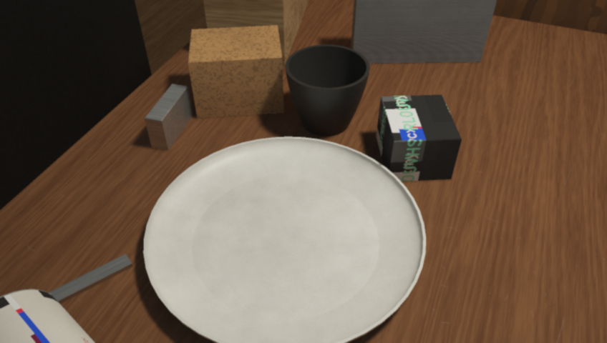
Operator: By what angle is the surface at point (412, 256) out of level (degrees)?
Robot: 30°
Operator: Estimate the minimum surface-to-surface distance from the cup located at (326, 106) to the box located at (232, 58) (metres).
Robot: 0.005 meters
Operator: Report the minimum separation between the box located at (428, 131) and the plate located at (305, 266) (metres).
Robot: 0.004 meters
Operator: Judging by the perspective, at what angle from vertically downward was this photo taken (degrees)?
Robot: 47°
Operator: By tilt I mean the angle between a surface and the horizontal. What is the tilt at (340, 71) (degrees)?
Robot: 78°
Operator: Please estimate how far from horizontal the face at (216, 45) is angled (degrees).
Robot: 0°
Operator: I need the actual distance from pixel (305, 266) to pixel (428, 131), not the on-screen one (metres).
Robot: 0.159 meters
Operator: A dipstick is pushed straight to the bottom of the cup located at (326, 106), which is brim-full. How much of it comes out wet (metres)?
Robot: 0.061 meters
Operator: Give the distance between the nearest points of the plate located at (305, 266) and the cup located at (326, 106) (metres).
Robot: 0.022 meters
